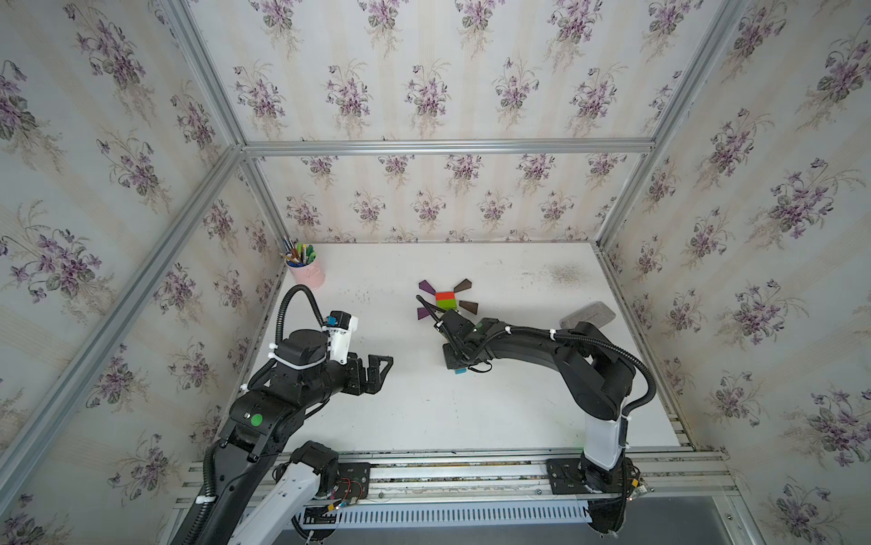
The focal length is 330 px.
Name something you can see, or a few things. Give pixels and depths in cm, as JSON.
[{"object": "purple triangle block", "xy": [425, 285], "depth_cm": 107.7}, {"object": "aluminium mounting rail", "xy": [506, 477], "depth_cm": 76.2}, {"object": "coloured pens bunch", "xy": [297, 255], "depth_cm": 104.3}]
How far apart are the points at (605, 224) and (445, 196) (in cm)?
60.1
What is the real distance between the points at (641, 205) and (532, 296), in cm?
45.1
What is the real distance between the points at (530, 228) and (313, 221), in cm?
79.1
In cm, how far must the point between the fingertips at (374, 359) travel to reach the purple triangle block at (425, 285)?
42.7
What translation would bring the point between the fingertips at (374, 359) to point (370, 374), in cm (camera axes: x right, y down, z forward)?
1.3, 0.1, -9.8
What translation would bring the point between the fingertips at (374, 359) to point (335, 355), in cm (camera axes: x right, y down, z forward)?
-5.1, -3.1, -9.5
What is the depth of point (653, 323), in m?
1.023
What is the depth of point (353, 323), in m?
0.616
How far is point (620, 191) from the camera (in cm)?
111.4
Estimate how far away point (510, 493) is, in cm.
73.6
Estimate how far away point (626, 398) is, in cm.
53.9
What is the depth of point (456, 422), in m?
0.829
